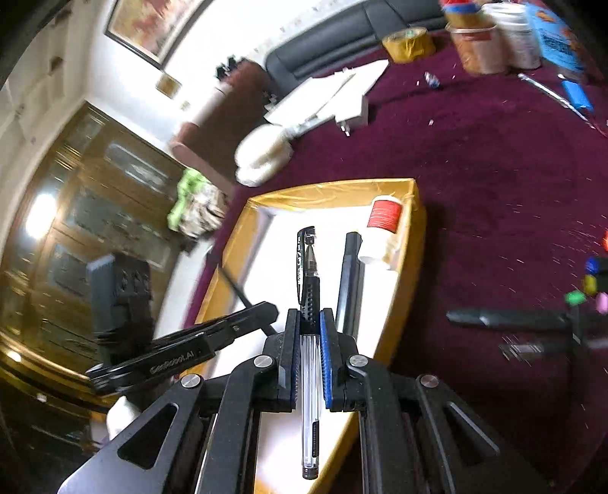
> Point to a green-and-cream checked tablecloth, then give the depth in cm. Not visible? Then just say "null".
null
